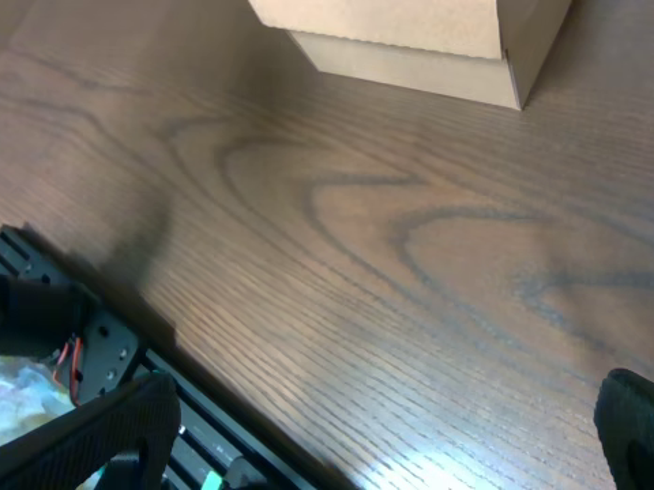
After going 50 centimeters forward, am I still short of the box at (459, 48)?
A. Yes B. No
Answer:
B. No
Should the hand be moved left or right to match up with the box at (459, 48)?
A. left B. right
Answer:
B. right
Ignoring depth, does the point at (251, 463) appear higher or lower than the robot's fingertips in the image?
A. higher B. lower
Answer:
B. lower
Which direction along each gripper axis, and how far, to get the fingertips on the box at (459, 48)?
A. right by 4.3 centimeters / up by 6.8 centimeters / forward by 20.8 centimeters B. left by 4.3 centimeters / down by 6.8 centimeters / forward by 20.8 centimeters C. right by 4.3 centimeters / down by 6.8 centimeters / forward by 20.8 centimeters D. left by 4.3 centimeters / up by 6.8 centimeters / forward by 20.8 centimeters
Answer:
A. right by 4.3 centimeters / up by 6.8 centimeters / forward by 20.8 centimeters
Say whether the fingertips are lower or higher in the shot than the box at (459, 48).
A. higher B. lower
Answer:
B. lower
